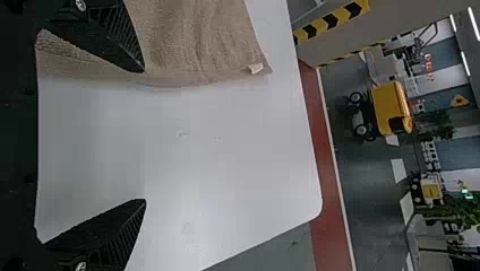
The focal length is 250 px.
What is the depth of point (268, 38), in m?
0.45
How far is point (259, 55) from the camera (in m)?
0.38
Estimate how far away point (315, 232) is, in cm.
216.2
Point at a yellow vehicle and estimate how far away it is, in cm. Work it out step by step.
Position in the image: (388, 97)
Opposite edges: (387, 84), (397, 133)
Size in the image = √((397 − 387)² + (133 − 84)²) = 50 px
Actual size ≈ 74.1 cm
Depth = focal length × actual size / size in the image = 250 × 74.1 / 50 = 370.5 cm
